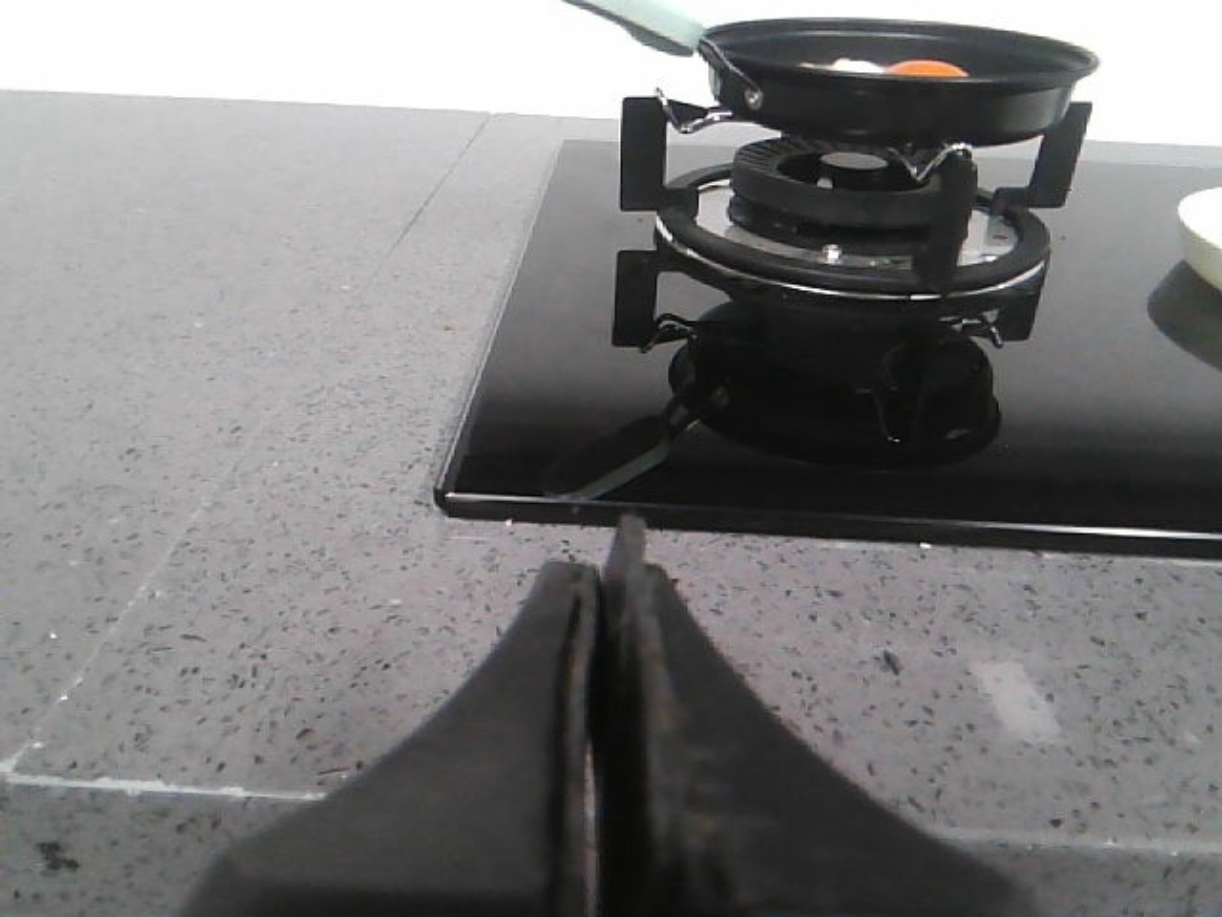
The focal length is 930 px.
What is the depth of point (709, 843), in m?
0.062
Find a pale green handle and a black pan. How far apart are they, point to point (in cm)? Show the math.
Pale green handle: pixel (655, 33), depth ≈ 34.1 cm
Black pan: pixel (774, 81), depth ≈ 35.6 cm
Gap across the image ≈ 4.7 cm
Depth gap = 35.6 - 34.1 = 1.5 cm
Total distance = √(gap across the image² + depth gap²) = √(4.7² + 1.5²) = 4.9 cm
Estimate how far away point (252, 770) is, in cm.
17.3
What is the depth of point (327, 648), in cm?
20.1
